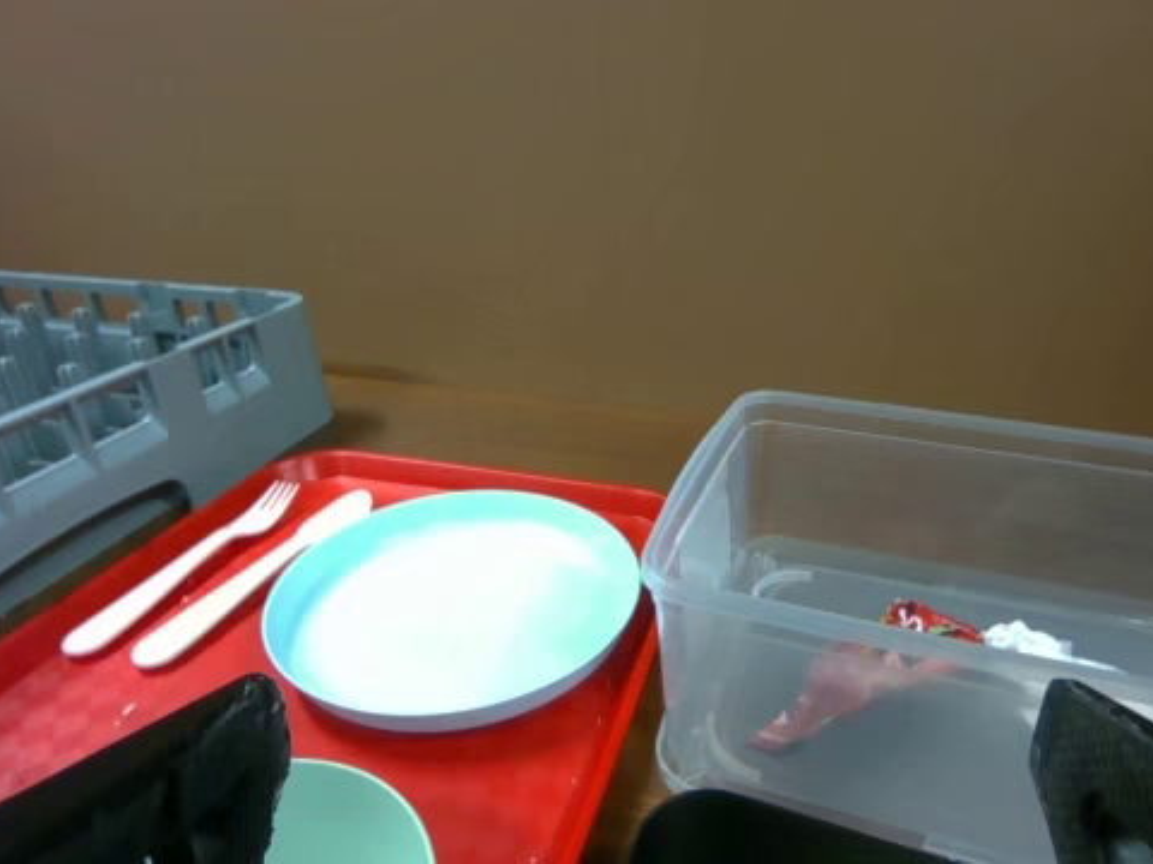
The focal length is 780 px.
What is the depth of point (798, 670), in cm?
25.7
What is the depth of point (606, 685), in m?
0.353
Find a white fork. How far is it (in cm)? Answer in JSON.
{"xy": [130, 608], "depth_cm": 39.0}
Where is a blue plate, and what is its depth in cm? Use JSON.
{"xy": [440, 620], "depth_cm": 39.2}
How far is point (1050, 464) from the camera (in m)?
0.373
